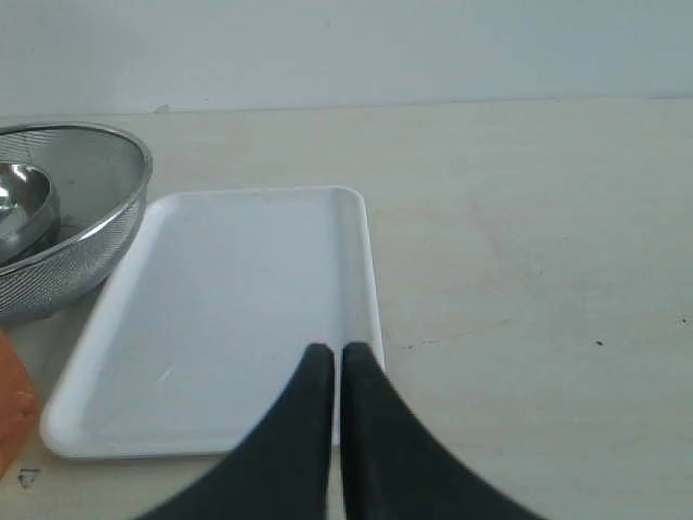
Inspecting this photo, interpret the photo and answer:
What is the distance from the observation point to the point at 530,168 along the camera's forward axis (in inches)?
20.59

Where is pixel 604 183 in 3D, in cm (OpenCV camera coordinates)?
(23.8, -4.8, 49.5)

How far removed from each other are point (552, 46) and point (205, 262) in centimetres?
47.0

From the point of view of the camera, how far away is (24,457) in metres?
0.289

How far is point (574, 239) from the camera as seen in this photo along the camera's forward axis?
426 millimetres

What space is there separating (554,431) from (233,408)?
0.178 m

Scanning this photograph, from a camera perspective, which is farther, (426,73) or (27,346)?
(426,73)

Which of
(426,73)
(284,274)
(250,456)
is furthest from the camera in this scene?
(426,73)

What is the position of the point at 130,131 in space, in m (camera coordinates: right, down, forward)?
(-0.251, -0.122, 0.628)

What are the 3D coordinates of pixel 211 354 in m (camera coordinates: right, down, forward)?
(-0.085, 0.076, 0.341)

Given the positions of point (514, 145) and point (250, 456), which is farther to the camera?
point (514, 145)

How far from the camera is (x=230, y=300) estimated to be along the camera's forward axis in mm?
382

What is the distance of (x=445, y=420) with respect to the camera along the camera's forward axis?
11.64 inches

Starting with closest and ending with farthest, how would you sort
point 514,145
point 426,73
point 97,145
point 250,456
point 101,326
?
point 250,456 < point 101,326 < point 97,145 < point 514,145 < point 426,73

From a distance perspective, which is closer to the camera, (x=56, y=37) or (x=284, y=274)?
(x=284, y=274)

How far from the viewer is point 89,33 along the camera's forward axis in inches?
23.74

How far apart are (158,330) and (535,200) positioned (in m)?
0.330

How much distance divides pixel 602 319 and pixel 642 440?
0.090 metres

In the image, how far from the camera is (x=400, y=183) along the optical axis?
0.509 m

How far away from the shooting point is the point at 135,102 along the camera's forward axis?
0.652 metres

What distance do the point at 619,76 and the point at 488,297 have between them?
1.389ft

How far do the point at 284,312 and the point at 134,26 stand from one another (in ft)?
1.359

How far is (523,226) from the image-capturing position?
44.4 centimetres
